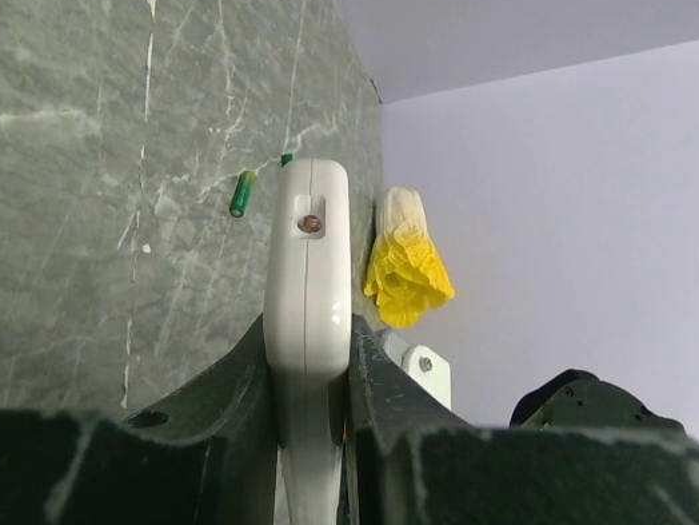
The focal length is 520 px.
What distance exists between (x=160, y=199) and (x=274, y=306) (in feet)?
0.791

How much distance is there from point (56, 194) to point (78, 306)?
0.053 m

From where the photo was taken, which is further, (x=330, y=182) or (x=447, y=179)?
(x=447, y=179)

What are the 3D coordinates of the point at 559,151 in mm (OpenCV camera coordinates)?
(348, -184, 868)

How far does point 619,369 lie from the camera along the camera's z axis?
766 mm

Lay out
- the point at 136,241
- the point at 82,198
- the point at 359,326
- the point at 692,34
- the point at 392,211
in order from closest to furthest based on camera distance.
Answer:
the point at 359,326 → the point at 82,198 → the point at 136,241 → the point at 392,211 → the point at 692,34

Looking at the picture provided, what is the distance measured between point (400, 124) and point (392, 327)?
383 mm

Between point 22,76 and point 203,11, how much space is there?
0.194 meters

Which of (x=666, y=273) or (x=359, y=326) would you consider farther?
(x=666, y=273)

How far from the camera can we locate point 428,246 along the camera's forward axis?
742 millimetres

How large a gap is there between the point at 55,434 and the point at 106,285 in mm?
250

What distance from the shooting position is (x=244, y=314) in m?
0.391

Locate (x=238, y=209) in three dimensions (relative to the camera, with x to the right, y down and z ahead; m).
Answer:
(-0.083, -0.040, 0.387)

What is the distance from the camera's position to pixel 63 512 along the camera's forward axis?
1.19 inches

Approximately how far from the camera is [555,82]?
0.898m

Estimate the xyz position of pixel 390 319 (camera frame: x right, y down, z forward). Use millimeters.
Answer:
(60, 85, 781)

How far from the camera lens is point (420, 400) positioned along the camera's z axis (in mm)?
84

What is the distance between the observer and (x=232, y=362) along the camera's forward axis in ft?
0.331

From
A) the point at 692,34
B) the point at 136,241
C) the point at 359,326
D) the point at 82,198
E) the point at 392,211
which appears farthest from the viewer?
the point at 692,34

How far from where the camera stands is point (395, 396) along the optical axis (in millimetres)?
87

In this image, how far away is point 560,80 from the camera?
896mm

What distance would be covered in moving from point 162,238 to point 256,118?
7.23 inches

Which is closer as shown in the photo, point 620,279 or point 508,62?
point 620,279
